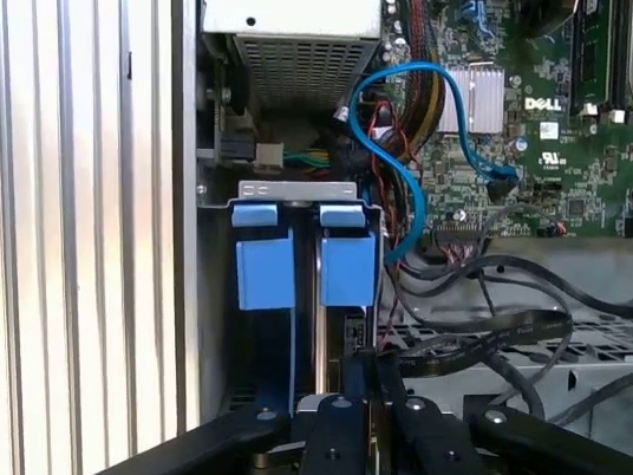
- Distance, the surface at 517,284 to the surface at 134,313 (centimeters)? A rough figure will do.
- Around 27 cm
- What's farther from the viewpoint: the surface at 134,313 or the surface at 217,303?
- The surface at 134,313
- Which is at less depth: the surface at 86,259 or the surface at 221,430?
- The surface at 221,430
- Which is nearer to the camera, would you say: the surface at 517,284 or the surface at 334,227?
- The surface at 334,227
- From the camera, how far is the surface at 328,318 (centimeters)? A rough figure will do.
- Around 18 cm
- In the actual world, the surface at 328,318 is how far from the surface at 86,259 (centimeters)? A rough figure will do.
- Around 21 cm
